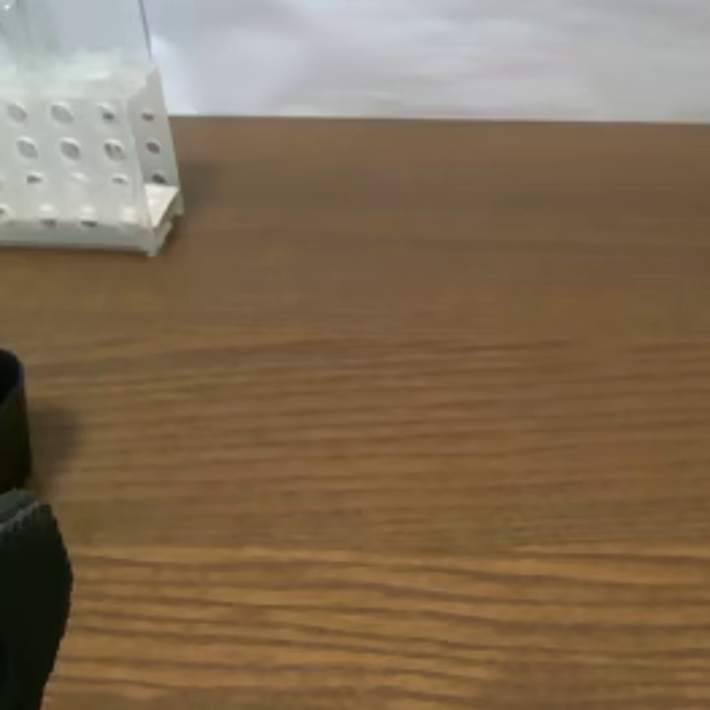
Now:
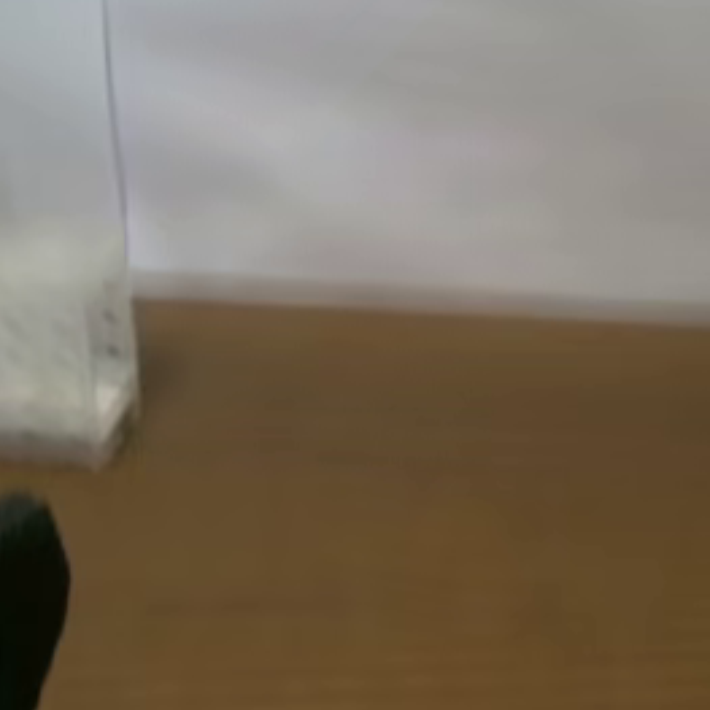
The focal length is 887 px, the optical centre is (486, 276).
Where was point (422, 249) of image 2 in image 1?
[432, 66]
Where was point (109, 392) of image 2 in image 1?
[156, 189]
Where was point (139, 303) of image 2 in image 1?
[175, 121]
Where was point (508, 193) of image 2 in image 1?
[512, 8]
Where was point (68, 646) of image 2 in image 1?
[144, 383]
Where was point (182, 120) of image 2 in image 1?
out of view
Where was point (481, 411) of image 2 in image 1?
[490, 207]
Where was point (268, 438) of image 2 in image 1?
[298, 230]
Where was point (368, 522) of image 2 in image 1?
[391, 292]
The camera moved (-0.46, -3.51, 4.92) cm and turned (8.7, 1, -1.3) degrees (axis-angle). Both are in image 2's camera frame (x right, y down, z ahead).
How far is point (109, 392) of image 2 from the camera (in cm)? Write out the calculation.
In image 1: (156, 189)
Lens distortion: small
Corrected for the turn = (156, 189) rotated by (-8.7, -1, 1.3) degrees = (140, 316)
Parallax in y = 316 - 392 = -76 px
Pixels from centre = 316 - 276 = 40 px
Depth = (focal length * move down - pixels from centre * move ahead) / parallax = (887 * (-3.51) - 40 * 4.92) / (-76) = (-3113.37 - 196.8) / (-76) = -3310.17 / (-76) = 43.6 cm
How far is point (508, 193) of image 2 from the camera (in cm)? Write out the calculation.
In image 1: (512, 8)
Lens distortion: small
Corrected for the turn = (512, 8) rotated by (-8.7, -1, 1.3) degrees = (500, 150)
Parallax in y = 150 - 193 = -43 px
Pixels from centre = 150 - 276 = -126 px
Depth = (focal length * move down - pixels from centre * move ahead) / parallax = (887 * (-3.51) - (-126) * 4.92) / (-43) = (-3113.37 - (-619.92)) / (-43) = -2493.45 / (-43) = 58.0 cm
